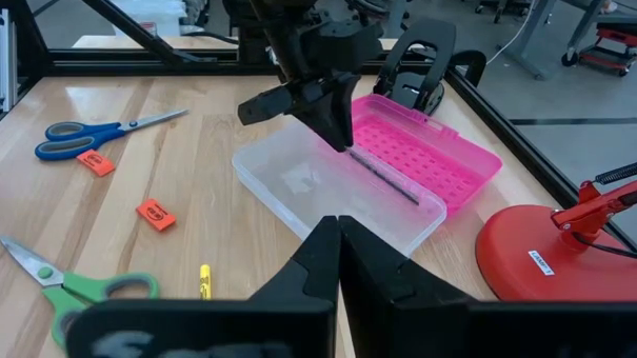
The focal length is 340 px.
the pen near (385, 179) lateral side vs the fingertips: Right.
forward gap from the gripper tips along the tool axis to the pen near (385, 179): 264 mm.
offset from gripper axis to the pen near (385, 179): Right: 83 mm, then down: 91 mm.
